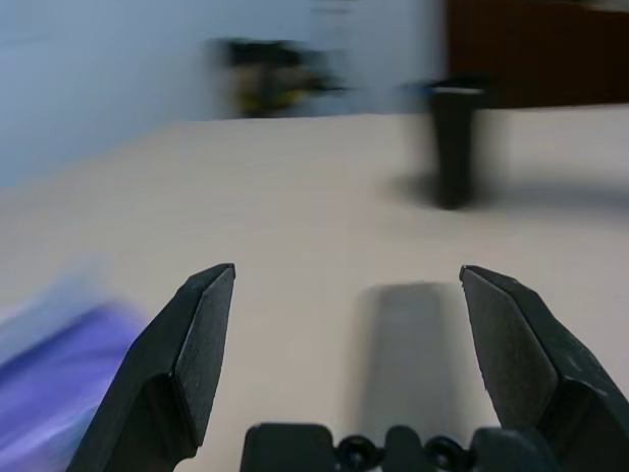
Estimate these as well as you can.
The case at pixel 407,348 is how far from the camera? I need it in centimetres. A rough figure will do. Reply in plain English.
Seen from the camera, the case at pixel 407,348 lies at a depth of 25 centimetres.
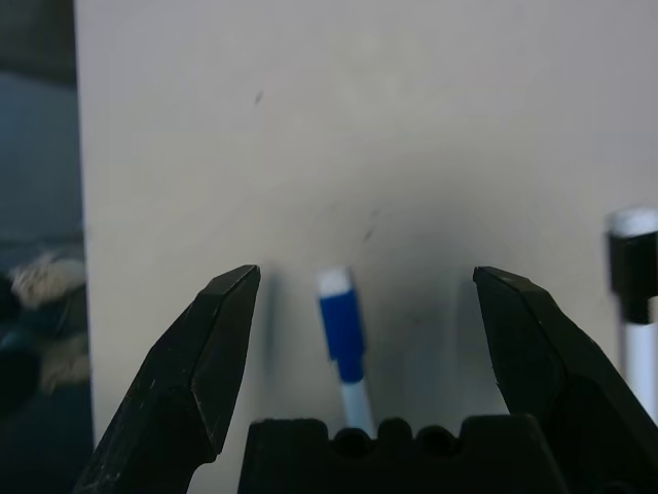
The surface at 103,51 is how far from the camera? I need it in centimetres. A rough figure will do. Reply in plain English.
Seen from the camera, the surface at 103,51 lies at a depth of 12 centimetres.
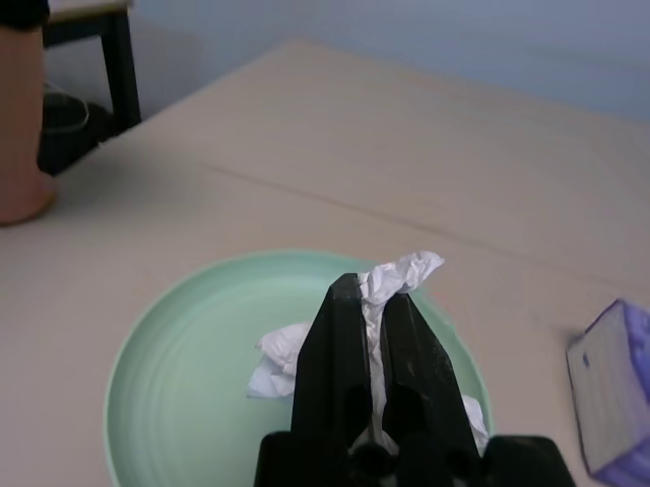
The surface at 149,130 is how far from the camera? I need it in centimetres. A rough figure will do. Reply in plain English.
Seen from the camera, the surface at 149,130 lies at a depth of 46 centimetres.
